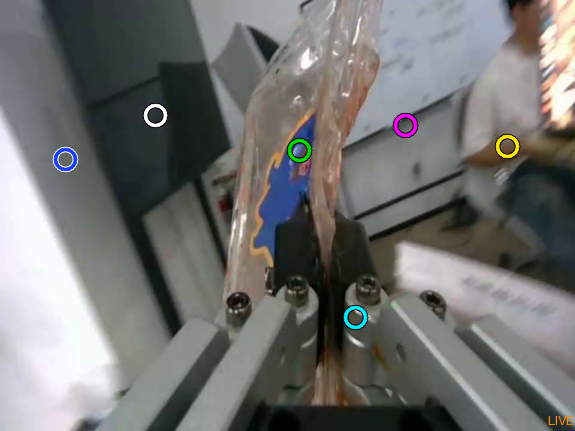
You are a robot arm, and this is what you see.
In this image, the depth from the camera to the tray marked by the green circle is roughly 14cm.
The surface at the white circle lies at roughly 92cm from the camera.
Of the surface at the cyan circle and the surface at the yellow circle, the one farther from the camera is the surface at the yellow circle.
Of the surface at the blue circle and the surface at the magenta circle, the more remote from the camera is the surface at the magenta circle.
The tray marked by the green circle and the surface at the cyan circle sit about 7cm from each other.
